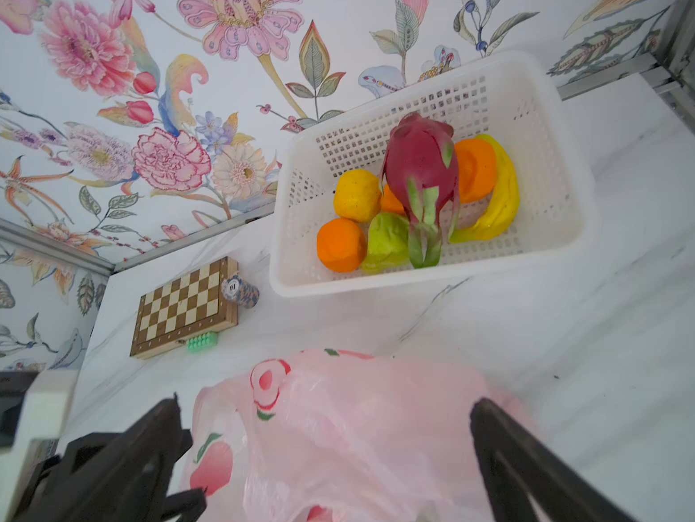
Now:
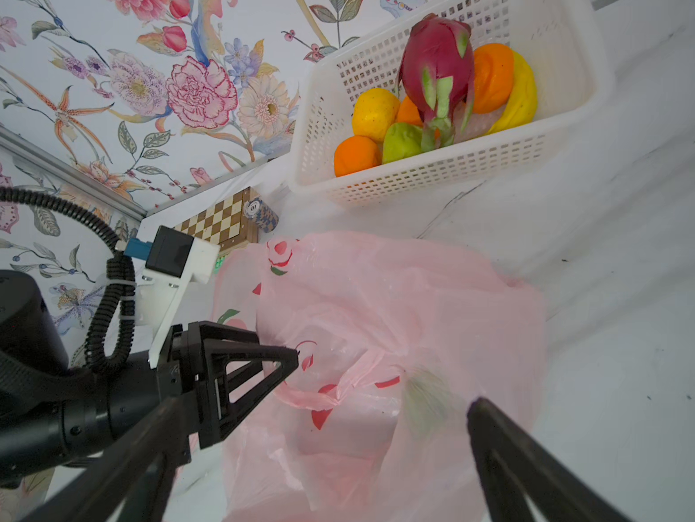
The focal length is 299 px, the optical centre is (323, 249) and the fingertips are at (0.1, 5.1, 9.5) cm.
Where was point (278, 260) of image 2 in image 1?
[264, 400]
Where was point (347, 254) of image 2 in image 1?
[342, 391]
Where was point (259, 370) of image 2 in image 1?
out of view
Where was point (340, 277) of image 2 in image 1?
[337, 424]
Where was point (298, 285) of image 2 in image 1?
[288, 432]
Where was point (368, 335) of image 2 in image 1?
[373, 508]
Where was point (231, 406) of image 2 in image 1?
out of view
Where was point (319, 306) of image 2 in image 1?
[316, 473]
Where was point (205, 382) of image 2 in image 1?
out of view
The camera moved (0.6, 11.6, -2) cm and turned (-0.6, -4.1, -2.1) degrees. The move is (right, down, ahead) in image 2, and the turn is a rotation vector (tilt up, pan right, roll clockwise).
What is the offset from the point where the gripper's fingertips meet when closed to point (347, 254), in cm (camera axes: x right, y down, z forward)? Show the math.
In image 1: (342, 391)
Lens distortion: small
Without the rotation = (342, 391) rotated by (0.6, 4.1, 2.1) degrees = (358, 389)
Disparity in y = 389 − 254 = 135 px
Pixels from centre = 389 − 249 = 140 px
Depth = (focal length × move down − pixels from centre × move ahead) ÷ disparity = (299 × 11.6 − 140 × (-2)) ÷ 135 = (3468.4 − (-280)) ÷ 135 = 3748.4 ÷ 135 = 27.8 cm
Right of the camera = (x − centre x) × depth ÷ focal length = (347 − 323) × 27.8 ÷ 299 = 2.2 cm
Down from the camera = (y − centre y) × depth ÷ focal length = (254 − 249) × 27.8 ÷ 299 = 0.5 cm
From the fingertips = (right, down, depth) − fingertips = (2.2, 0.5, 27.8) − (0.1, 5.1, 9.5) = (2.1, -4.6, 18.3) cm
Between the fingers? no
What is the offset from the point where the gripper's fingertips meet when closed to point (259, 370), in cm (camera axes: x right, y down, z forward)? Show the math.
In image 1: out of view, so can't triangulate
Depth ≈ 26.7 cm
Right of the camera ≈ -5.7 cm
Down from the camera ≈ 10.1 cm
From the fingertips = (right, down, depth) − fingertips = (-5.7, 10.1, 26.7) − (0.1, 5.1, 9.5) = (-5.8, 5.0, 17.2) cm
Between the fingers? no
